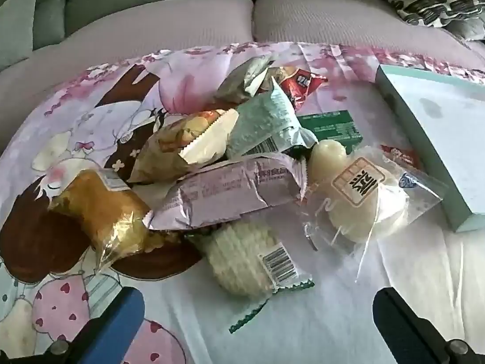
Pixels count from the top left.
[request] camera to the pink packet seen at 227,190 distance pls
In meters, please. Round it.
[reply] About 0.16 meters from the camera.
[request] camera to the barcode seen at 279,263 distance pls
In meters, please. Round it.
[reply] About 0.17 meters from the camera.
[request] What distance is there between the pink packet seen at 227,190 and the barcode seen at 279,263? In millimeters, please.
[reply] roughly 56 millimeters
